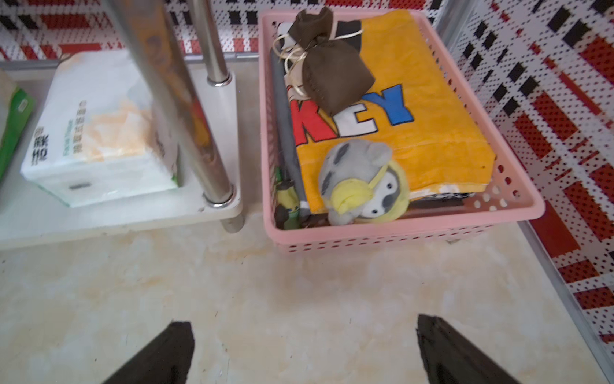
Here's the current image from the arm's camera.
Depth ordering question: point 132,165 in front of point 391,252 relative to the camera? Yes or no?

yes

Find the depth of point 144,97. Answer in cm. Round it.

21

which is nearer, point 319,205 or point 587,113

point 319,205

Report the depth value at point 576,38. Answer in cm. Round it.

31

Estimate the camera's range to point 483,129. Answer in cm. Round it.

29

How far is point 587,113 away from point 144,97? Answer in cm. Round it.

49

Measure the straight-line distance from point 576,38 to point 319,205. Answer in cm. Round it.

38

